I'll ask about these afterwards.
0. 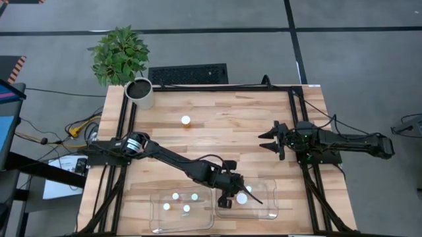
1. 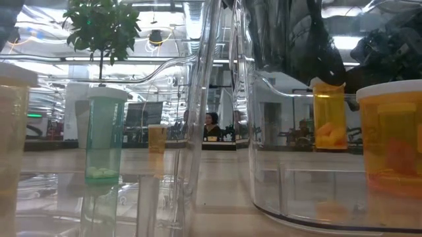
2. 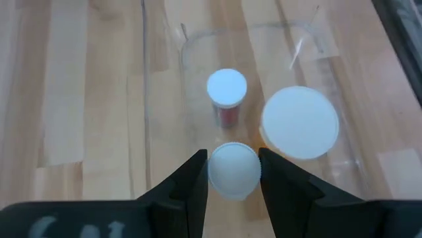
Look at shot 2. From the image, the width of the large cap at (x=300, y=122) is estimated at 44 mm.
